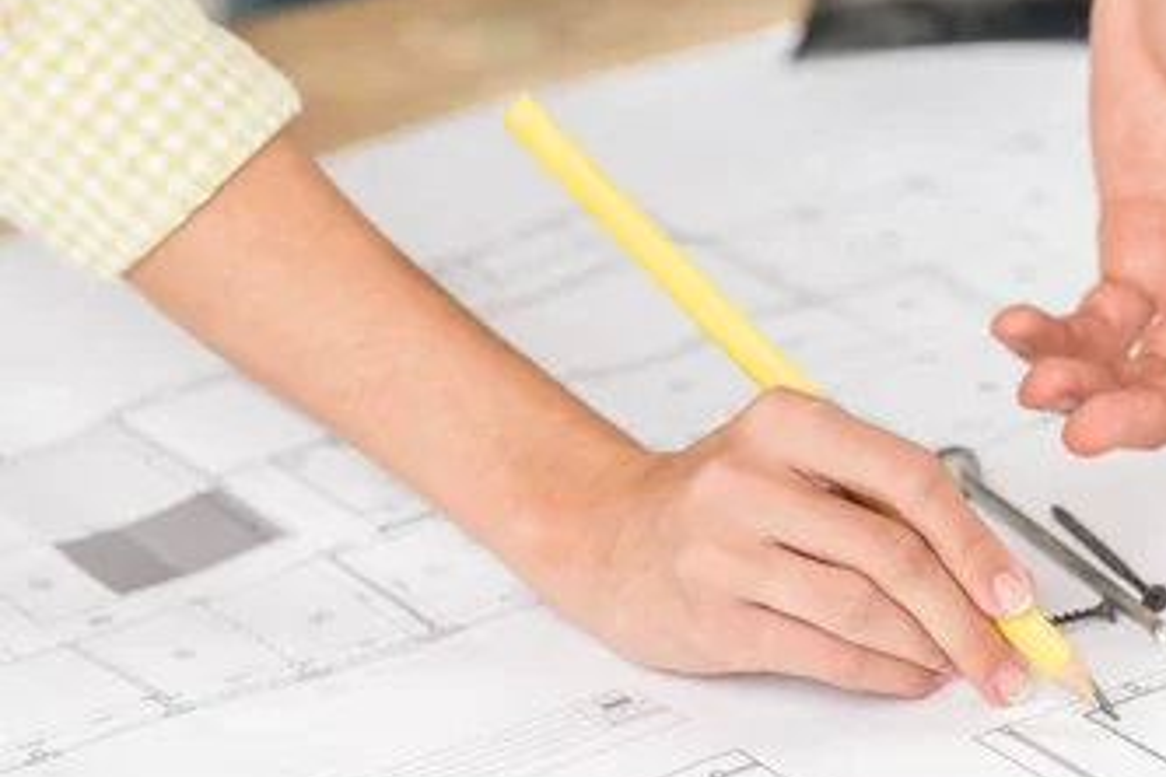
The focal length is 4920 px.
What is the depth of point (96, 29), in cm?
109.5
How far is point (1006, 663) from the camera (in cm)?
105.1
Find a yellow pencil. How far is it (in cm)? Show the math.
Location: (744, 341)
Opposite edges: (512, 103), (1108, 712)
Apparent size = sqrt((1108 - 512)^2 + (712 - 103)^2) = 852 px
Actual size ≈ 19.3 cm
Depth = focal length * actual size / apparent size = 4920 * 19.3 / 852 = 111.5 cm
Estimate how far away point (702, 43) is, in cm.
143.1
